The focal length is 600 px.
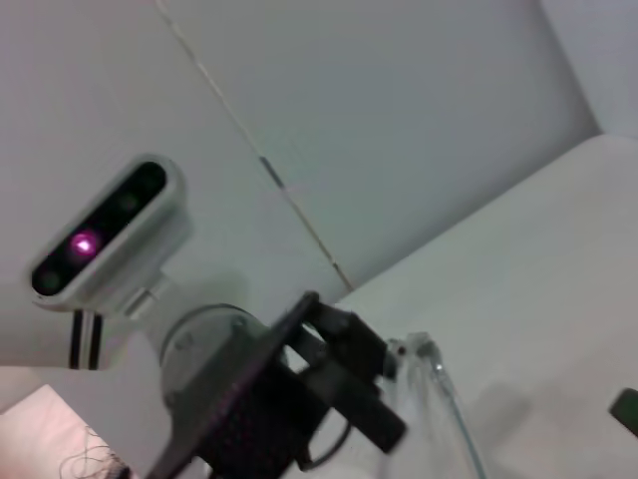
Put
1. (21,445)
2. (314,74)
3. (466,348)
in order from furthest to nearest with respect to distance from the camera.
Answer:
(21,445) → (314,74) → (466,348)

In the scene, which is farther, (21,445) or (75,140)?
(21,445)

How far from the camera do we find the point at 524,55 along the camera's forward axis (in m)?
0.69

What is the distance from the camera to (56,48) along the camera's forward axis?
0.59m

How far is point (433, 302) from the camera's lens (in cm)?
61.7

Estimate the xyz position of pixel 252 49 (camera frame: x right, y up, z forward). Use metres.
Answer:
(-0.075, 0.198, 0.627)

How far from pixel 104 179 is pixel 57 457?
6.737 ft

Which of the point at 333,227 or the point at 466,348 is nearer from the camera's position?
the point at 466,348

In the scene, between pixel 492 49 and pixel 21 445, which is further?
pixel 21 445

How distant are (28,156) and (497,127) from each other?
514 mm

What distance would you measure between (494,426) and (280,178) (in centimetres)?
36.0

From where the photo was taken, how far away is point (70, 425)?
2408mm

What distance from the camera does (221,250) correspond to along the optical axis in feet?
2.27

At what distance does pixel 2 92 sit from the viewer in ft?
1.95

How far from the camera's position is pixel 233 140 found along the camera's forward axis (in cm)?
65.4

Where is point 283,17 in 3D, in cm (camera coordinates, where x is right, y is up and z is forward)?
(-4.3, 22.9, 62.3)

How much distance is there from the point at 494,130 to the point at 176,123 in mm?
362

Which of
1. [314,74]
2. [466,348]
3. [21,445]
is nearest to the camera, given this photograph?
[466,348]

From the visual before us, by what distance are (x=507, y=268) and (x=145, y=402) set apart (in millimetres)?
456

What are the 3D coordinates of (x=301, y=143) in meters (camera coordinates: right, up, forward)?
(-0.027, 0.109, 0.670)

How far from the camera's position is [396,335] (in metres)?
0.60

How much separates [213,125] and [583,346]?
41.7cm

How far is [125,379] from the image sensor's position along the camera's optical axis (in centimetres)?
72.4
